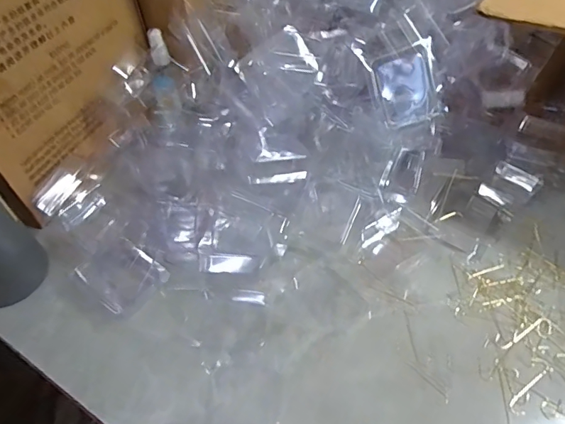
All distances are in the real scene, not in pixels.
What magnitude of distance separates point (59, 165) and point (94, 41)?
0.161m

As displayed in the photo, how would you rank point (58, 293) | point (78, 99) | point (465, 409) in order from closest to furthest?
1. point (465, 409)
2. point (58, 293)
3. point (78, 99)

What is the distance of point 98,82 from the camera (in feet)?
1.859

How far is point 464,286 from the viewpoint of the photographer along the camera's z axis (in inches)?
18.66

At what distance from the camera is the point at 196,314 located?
461 mm

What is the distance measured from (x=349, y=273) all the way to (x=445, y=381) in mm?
143

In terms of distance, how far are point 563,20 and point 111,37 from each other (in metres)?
0.513

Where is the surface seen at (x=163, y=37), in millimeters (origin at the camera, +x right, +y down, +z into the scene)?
(-161, -235, 588)

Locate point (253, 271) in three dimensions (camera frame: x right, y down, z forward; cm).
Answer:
(-3.3, 6.8, 49.1)

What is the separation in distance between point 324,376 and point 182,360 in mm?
142

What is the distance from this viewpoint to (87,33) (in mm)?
529

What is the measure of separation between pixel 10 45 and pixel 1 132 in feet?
0.297

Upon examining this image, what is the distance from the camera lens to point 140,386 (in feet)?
1.363

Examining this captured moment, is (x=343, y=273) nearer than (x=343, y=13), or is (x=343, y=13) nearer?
(x=343, y=273)

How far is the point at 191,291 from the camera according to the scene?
47.7 cm

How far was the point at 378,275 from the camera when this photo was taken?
48.3cm

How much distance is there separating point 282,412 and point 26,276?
0.323m

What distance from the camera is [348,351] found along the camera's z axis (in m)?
0.433

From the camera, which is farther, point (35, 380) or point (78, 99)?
point (35, 380)

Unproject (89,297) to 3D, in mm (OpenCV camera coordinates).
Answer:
(-213, 95, 476)

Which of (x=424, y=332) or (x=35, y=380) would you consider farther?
(x=35, y=380)

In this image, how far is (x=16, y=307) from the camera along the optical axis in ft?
1.582

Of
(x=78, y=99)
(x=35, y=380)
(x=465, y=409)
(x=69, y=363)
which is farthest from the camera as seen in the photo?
(x=35, y=380)
